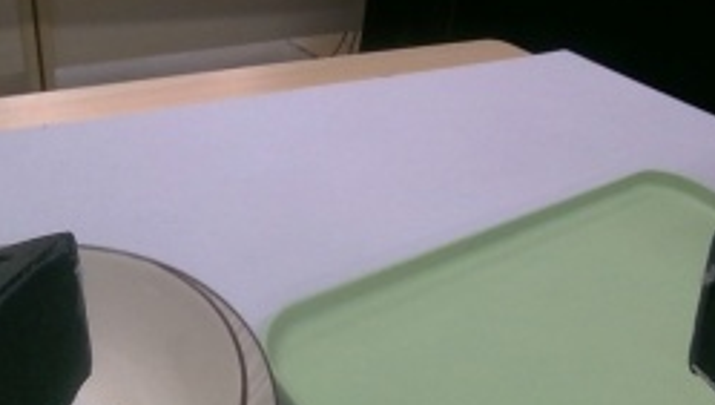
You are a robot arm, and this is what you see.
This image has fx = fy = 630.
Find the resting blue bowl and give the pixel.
The camera can't see the resting blue bowl from here.

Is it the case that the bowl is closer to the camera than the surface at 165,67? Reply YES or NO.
YES

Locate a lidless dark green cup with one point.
This photo doesn't show any lidless dark green cup.

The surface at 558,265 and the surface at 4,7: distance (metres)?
~1.315 m

